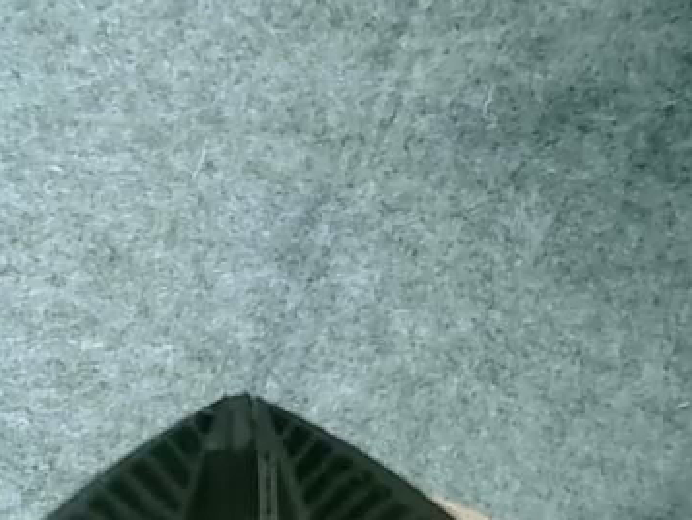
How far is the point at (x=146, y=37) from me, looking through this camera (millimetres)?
210 mm.
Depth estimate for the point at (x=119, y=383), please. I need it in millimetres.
231 mm.
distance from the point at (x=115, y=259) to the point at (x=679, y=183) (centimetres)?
14.0 cm.
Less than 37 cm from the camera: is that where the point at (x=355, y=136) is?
Yes.
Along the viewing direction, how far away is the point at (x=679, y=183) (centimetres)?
21.3 cm.
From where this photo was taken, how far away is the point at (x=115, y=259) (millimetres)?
223 mm.
